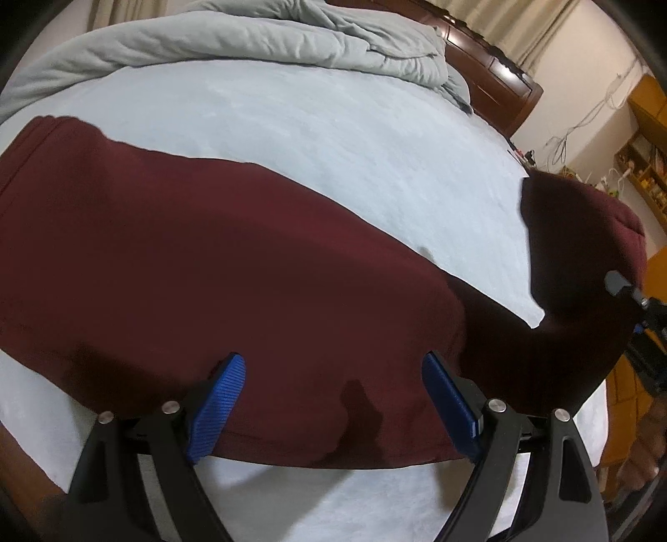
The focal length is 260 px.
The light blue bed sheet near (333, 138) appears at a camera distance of 31.9 cm.
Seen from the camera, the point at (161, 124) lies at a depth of 20.0 cm.
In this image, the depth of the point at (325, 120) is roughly 34.0 cm.
